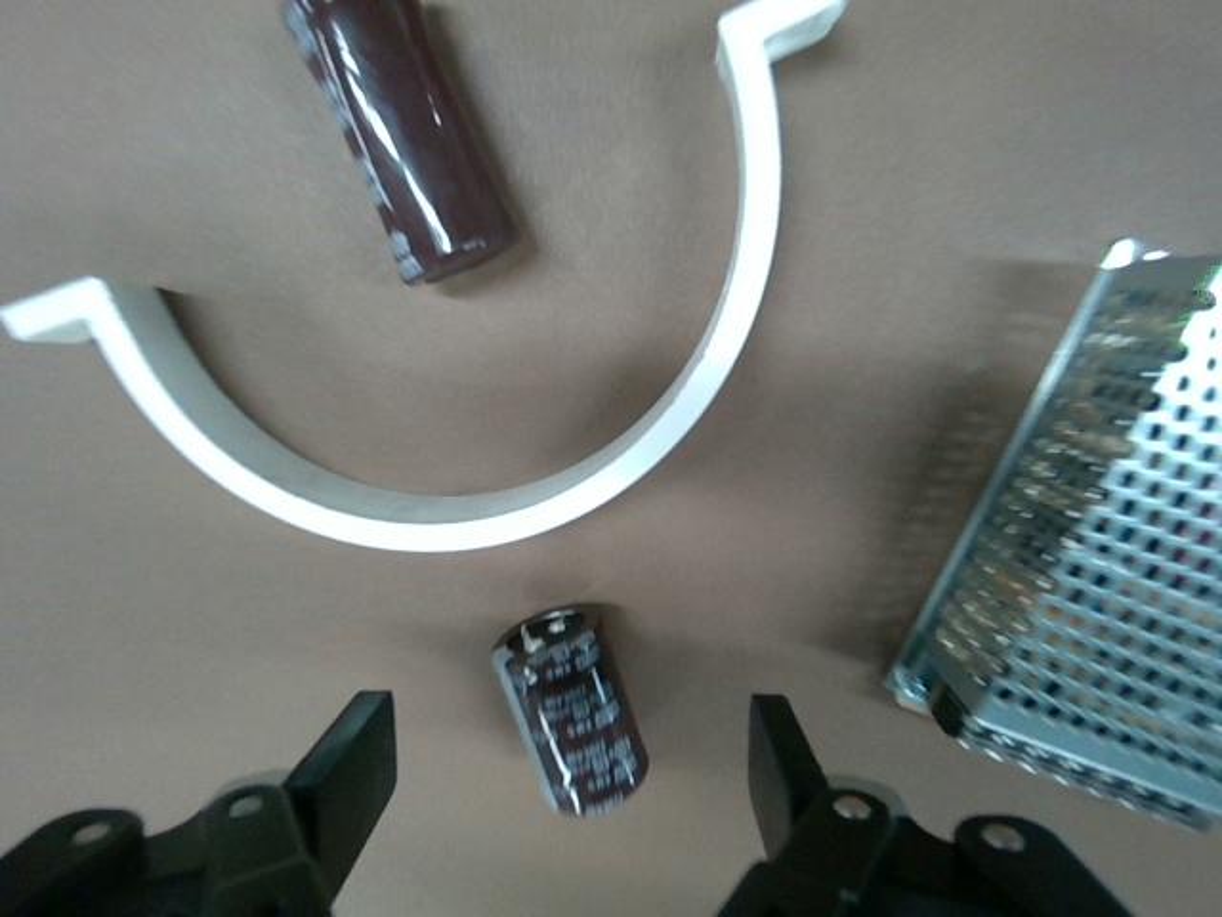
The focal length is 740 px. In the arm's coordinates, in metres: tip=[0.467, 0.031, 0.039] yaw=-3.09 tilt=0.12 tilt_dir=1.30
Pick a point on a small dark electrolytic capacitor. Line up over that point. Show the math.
Small dark electrolytic capacitor: pixel (573, 711)
Going straight down, the gripper lands at: (579, 695)
Error right in the picture ≈ -0.001 m
Error up in the picture ≈ -0.004 m
Picture right, in the arm's axes = (cos(yaw), sin(yaw)) = (cos(-3.09), sin(-3.09)) = (-0.999, -0.052)
Picture up, in the arm's axes = (-sin(yaw), cos(yaw)) = (0.052, -0.999)
Move = error right × picture right + error up × picture up = -0.001 × (-0.999, -0.052) + (-0.004) × (0.052, -0.999) = (0.001, 0.004) m
New position = tip + move = (0.467, 0.031) + (0.001, 0.004) = (0.468, 0.035) m
Distance to move = √(0.001² + 0.004²) = 0.004 m
Lined up before the move (within 0.02 m)? 0.004 < 0.02, so yes
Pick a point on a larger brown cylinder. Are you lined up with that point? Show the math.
Larger brown cylinder: pixel (401, 136)
Going straight down, the gripper lands at: (579, 695)
Error right in the picture ≈ -0.033 m
Error up in the picture ≈ 0.132 m
Picture right, in the arm's axes = (cos(yaw), sin(yaw)) = (cos(-3.09), sin(-3.09)) = (-0.999, -0.052)
Picture up, in the arm's axes = (-sin(yaw), cos(yaw)) = (0.052, -0.999)
Move = error right × picture right + error up × picture up = -0.033 × (-0.999, -0.052) + 0.132 × (0.052, -0.999) = (0.040, -0.130) m
New position = tip + move = (0.467, 0.031) + (0.040, -0.130) = (0.507, -0.099) m
Distance to move = √(0.040² + (-0.130)²) = 0.136 m
Lined up (within 0.02 m)? 0.136 ≥ 0.02, so no
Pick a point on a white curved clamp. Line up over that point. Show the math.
White curved clamp: pixel (478, 507)
Going straight down, the gripper lands at: (579, 695)
Error right in the picture ≈ -0.026 m
Error up in the picture ≈ 0.047 m
Picture right, in the arm's axes = (cos(yaw), sin(yaw)) = (cos(-3.09), sin(-3.09)) = (-0.999, -0.052)
Picture up, in the arm's axes = (-sin(yaw), cos(yaw)) = (0.052, -0.999)
Move = error right × picture right + error up × picture up = -0.026 × (-0.999, -0.052) + 0.047 × (0.052, -0.999) = (0.028, -0.046) m
New position = tip + move = (0.467, 0.031) + (0.028, -0.046) = (0.495, -0.015) m
Distance to move = √(0.028² + (-0.046)²) = 0.054 m
Lined up before the move (within 0.02 m)? 0.054 ≥ 0.02, so no
